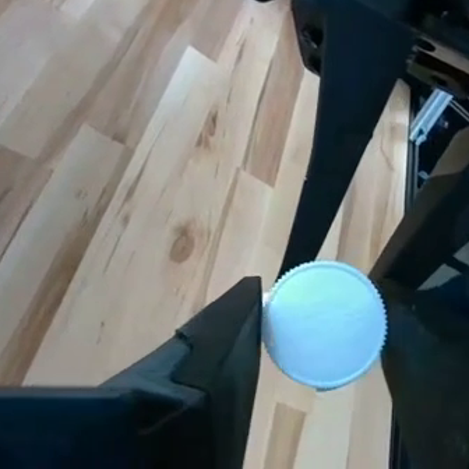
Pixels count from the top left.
check: width of the white cap at pixel x=324, y=306 < 2 inches? True or false? -> true
What's the range from the camera to the white cap at pixel x=324, y=306? Reply in plain English. -> Roughly 3.6 inches from the viewpoint.
